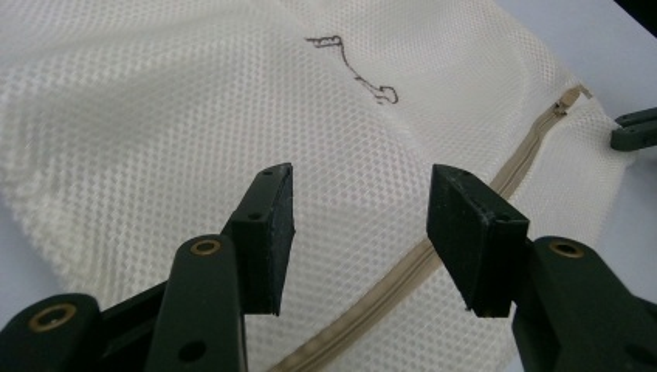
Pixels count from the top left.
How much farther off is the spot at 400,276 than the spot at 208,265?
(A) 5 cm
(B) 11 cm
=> B
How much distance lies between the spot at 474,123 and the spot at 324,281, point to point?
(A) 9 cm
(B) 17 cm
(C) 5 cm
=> B
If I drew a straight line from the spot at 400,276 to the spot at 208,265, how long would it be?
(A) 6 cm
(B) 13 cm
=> B
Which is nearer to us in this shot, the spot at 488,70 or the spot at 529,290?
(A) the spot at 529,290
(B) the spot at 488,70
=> A
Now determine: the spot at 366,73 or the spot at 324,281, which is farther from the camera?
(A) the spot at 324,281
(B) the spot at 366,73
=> B
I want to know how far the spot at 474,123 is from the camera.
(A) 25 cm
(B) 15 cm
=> A
